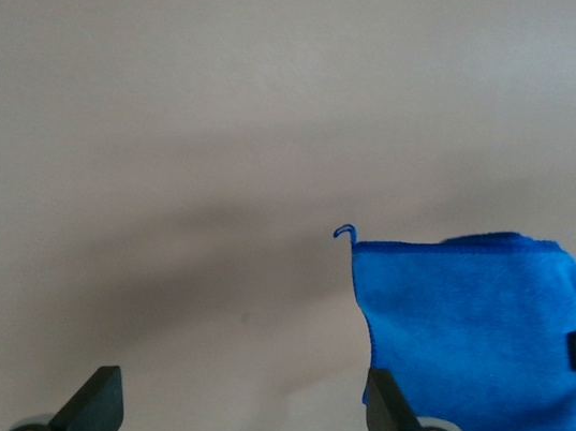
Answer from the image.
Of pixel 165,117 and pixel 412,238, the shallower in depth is pixel 165,117.
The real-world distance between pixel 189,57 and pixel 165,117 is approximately 7.8cm.
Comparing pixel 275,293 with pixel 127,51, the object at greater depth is pixel 275,293.
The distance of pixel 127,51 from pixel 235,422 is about 56.3cm.
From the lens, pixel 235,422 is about 65.5cm away.
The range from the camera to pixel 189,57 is 51.1cm.
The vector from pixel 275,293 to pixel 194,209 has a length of 19.2cm.
